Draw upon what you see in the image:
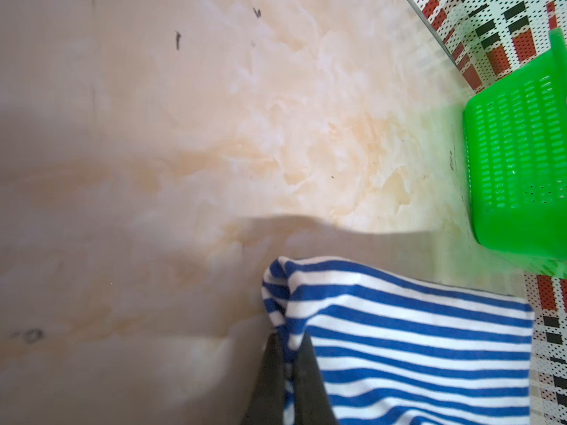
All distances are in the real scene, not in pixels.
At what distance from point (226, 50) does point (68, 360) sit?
11.1 cm

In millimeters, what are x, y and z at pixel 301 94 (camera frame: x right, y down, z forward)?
(10, -59, 128)

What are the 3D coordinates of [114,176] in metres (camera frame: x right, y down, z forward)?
(-0.050, -0.010, 0.073)

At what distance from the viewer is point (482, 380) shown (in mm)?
141

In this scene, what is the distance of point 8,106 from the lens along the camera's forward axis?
0.061 m

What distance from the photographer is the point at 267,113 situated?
11.2 cm

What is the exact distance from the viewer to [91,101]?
0.071 m

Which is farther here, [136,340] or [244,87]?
[244,87]

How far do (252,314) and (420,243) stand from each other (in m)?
0.164

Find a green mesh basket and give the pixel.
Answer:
(519,146)

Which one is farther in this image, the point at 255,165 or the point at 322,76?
the point at 322,76

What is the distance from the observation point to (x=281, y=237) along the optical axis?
0.359 feet

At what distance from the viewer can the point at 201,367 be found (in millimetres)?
82

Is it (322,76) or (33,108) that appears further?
(322,76)

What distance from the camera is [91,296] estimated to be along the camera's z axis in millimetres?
66

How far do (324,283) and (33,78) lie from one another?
108mm

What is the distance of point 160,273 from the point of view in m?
0.077

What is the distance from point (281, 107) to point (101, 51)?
7.0cm
